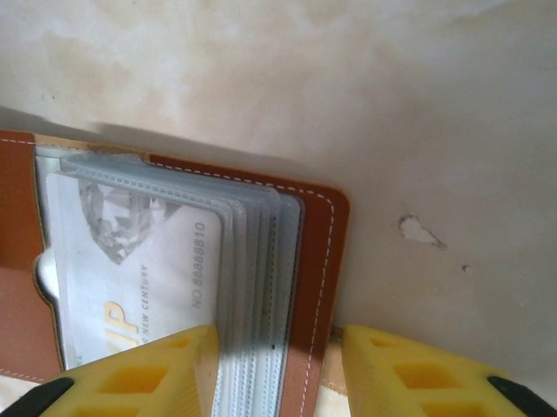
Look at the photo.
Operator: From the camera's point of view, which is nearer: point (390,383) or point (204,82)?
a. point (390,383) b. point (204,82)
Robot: a
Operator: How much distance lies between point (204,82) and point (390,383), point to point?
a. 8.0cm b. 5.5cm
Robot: a
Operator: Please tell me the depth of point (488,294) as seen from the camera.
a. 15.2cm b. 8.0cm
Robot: b
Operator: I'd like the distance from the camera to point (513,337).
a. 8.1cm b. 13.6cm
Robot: a
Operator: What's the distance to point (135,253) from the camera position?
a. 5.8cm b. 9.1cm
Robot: b
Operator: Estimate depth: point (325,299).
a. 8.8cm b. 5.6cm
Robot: a
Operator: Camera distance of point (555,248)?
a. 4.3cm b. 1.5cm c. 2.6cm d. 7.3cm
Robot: d
